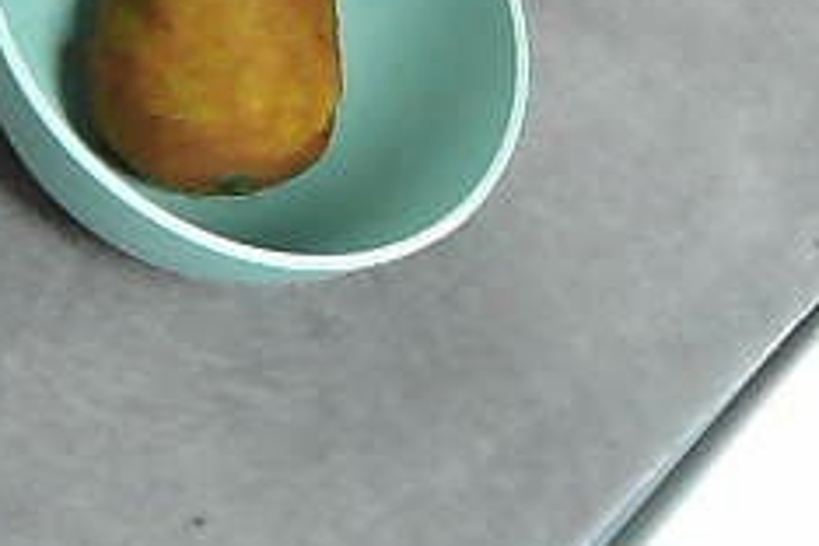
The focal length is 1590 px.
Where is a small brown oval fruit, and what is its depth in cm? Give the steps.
Pixel: (218, 82)
Opposite edges: (92, 35), (337, 35)
Apparent size = 337 - 92 = 245 px
Real size ≈ 5.2 cm
Distance = focal length · real size / apparent size = 1590 · 5.2 / 245 = 33.7 cm
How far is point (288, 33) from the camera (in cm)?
33.4
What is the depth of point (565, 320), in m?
0.396
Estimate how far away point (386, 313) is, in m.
0.374
